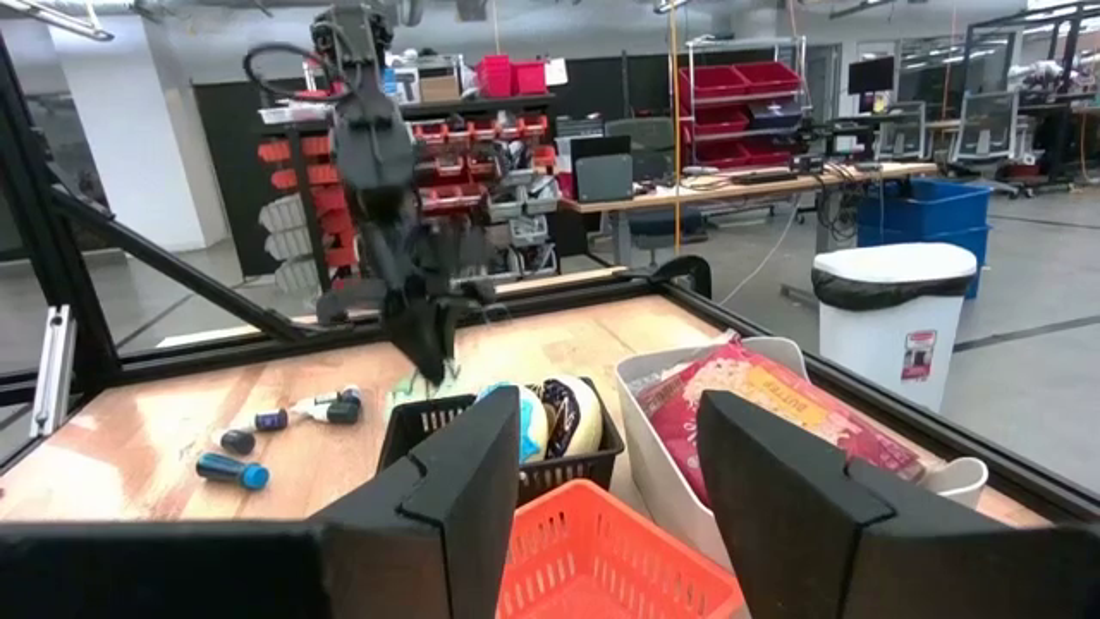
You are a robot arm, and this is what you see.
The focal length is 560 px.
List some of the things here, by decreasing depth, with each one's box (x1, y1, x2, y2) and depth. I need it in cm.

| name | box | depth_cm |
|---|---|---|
| red storage bin | [732, 62, 801, 95] | 469.1 |
| red storage bin | [682, 107, 749, 143] | 467.7 |
| red storage bin | [679, 65, 748, 107] | 463.2 |
| red storage bin | [694, 143, 749, 170] | 454.5 |
| black monitor | [847, 57, 894, 95] | 429.6 |
| blue plastic bin | [858, 225, 992, 299] | 273.3 |
| blue plastic bin | [858, 179, 992, 241] | 261.4 |
| black office chair | [605, 117, 706, 267] | 260.4 |
| red storage bin | [512, 60, 547, 95] | 217.4 |
| cardboard box | [419, 74, 461, 103] | 215.9 |
| red storage bin | [476, 55, 514, 98] | 215.6 |
| white trash can | [811, 242, 976, 411] | 158.9 |
| blue screwdriver | [196, 452, 270, 490] | 43.1 |
| black plastic basket | [378, 378, 624, 506] | 41.0 |
| red bag | [638, 342, 925, 504] | 36.6 |
| orange plastic basket | [497, 480, 744, 619] | 29.7 |
| white plastic bin | [617, 337, 806, 573] | 28.6 |

